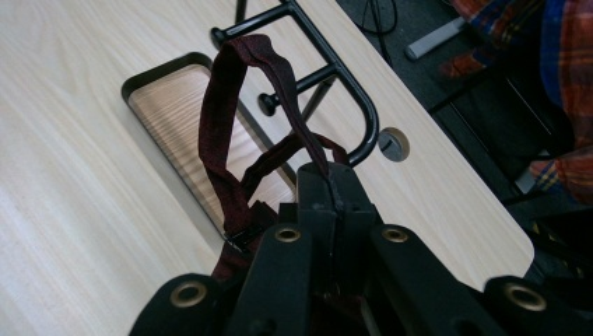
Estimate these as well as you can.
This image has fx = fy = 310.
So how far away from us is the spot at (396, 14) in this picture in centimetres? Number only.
141.8

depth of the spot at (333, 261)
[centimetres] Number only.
8.2

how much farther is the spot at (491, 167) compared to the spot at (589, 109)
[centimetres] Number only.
52.1

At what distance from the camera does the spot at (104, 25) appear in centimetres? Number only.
33.9

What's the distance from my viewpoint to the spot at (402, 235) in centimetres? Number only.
7.3

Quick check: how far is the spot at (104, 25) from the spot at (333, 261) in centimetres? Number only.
38.8

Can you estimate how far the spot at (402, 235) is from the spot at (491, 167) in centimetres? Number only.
147.1

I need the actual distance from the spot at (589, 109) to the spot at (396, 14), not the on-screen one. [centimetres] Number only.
90.3

